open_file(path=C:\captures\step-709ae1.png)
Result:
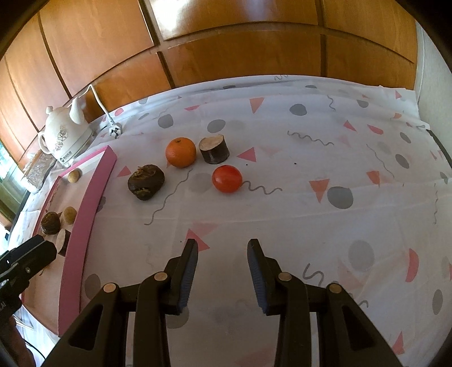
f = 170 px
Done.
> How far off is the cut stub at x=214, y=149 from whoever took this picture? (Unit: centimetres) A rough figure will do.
20
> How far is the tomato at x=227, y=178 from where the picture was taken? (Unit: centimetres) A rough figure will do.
17
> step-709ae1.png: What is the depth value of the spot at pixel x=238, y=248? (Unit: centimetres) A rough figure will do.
14
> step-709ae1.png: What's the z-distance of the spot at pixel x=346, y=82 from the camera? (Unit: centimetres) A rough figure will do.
28
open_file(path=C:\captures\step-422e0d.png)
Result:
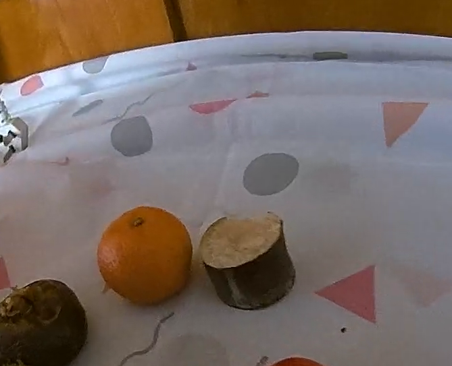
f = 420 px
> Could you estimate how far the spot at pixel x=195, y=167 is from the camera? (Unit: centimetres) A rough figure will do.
24
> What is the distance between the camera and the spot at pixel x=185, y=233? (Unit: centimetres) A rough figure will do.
16
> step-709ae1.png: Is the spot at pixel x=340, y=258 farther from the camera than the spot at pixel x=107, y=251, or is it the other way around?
spot at pixel x=107, y=251
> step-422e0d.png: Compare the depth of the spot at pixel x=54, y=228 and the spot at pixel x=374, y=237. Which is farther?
spot at pixel x=54, y=228
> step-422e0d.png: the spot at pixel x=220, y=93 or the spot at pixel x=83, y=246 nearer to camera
spot at pixel x=83, y=246
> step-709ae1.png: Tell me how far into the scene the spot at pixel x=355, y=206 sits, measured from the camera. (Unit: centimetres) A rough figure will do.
14
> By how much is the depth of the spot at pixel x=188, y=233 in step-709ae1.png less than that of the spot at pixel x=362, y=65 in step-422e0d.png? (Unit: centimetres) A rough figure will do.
14
